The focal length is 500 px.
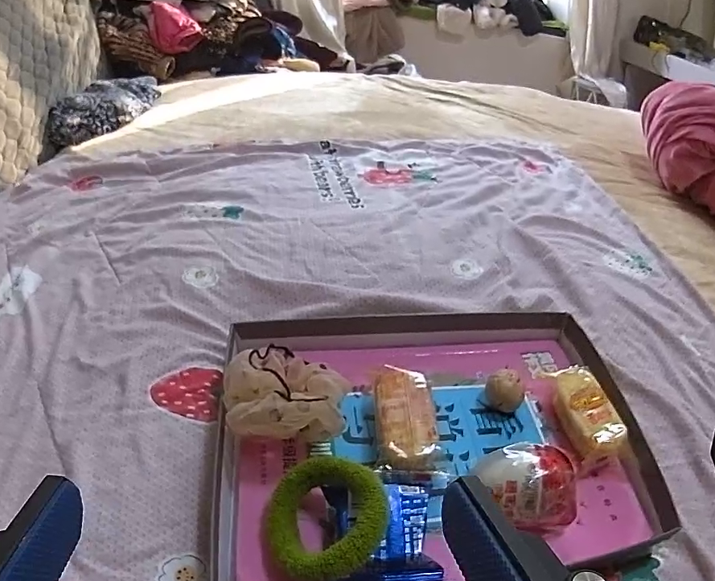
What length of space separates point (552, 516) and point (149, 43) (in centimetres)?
167.3

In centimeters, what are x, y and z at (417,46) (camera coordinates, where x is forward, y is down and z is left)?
(252.4, -135.3, -37.7)

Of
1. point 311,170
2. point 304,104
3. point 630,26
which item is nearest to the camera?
point 311,170

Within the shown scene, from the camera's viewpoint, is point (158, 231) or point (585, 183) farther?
point (585, 183)

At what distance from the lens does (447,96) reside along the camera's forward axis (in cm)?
128.3

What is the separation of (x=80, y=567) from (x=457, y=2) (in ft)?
9.668

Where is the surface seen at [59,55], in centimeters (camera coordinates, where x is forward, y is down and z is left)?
(99.2, -62.4, 71.1)

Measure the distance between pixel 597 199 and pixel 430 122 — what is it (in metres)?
0.445

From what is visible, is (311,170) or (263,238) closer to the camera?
(263,238)

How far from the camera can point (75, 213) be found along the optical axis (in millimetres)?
585

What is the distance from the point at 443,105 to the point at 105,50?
3.557 ft

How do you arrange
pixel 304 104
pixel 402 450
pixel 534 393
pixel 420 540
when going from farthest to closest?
pixel 304 104 → pixel 534 393 → pixel 402 450 → pixel 420 540

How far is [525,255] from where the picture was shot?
21.64 inches

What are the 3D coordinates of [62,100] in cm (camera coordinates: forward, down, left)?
(100.7, -49.7, 69.8)

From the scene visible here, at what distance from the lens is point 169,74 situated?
150.3 centimetres

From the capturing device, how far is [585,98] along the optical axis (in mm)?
2484

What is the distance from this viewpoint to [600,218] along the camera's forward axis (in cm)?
66.4

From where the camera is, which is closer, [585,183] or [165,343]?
[165,343]

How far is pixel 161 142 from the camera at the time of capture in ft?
2.938

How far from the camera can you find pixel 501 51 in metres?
2.583

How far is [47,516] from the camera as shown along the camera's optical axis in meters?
0.082

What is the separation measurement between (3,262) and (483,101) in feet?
3.890

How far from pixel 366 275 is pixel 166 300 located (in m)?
0.197
